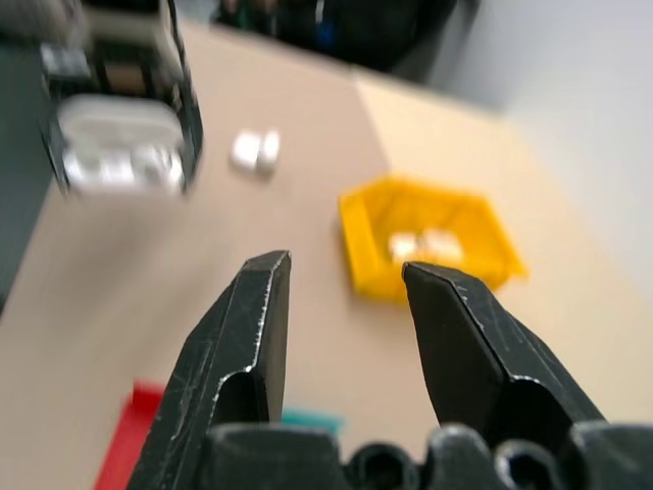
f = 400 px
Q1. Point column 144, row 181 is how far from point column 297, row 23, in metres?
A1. The distance is about 0.875 metres.

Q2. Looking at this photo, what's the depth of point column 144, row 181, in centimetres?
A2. About 19.4 centimetres from the camera.

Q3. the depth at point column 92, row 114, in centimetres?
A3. Maybe 18.1 centimetres.

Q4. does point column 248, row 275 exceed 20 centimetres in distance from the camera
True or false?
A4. false

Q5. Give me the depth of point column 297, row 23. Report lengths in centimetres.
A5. Maybe 92.7 centimetres.

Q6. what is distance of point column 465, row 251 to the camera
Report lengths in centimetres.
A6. The camera is 44.9 centimetres from point column 465, row 251.

